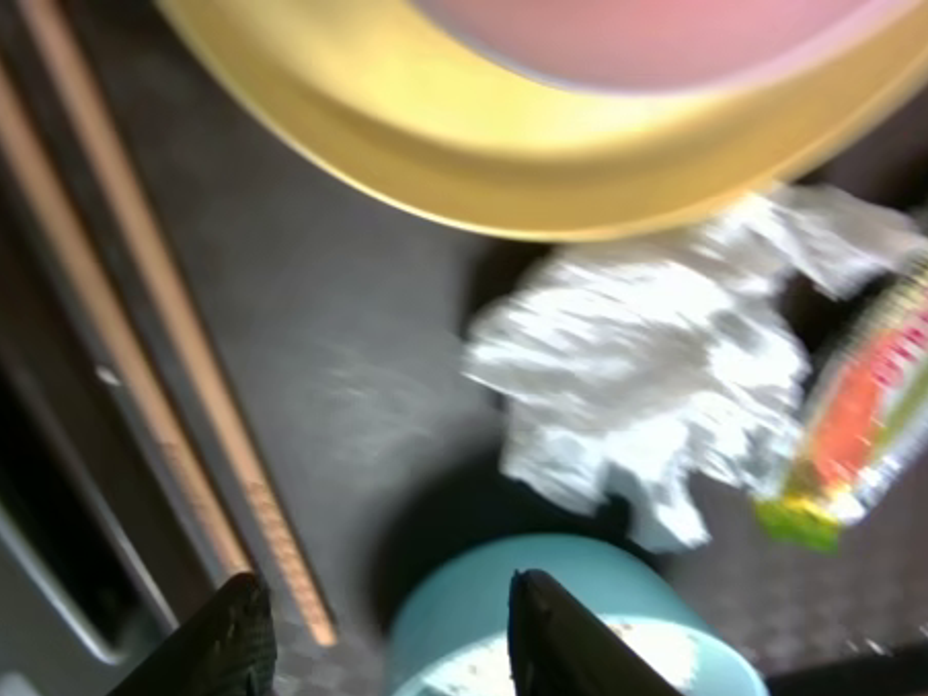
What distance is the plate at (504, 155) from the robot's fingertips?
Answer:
Around 10.4 centimeters.
